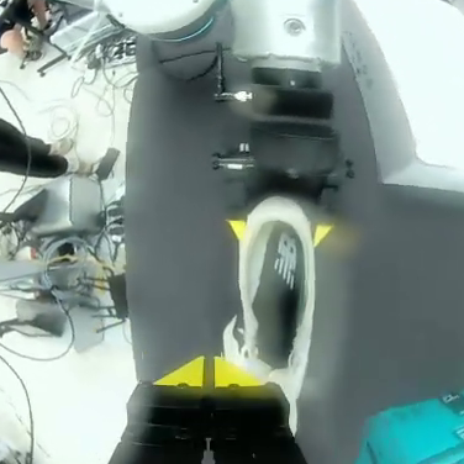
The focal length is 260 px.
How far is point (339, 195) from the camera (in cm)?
30.4
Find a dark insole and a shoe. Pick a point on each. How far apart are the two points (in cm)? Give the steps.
Dark insole: pixel (279, 291), depth ~ 30.2 cm
Shoe: pixel (263, 272), depth ~ 30.2 cm
Gap across the image ~ 3.1 cm
Depth gap = 30.2 - 30.2 = 0.0 cm
Distance = sqrt(gap across the image**2 + depth gap**2) = sqrt(3.1**2 + 0.0**2) = 3.1 cm
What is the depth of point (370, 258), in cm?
29.9
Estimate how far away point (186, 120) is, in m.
0.344
